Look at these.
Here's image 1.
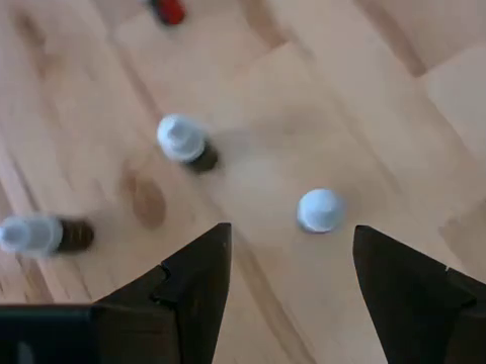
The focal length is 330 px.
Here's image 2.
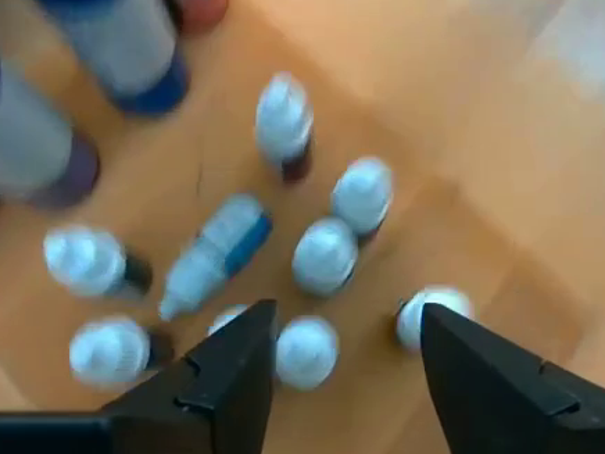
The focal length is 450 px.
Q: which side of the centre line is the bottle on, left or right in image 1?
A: left
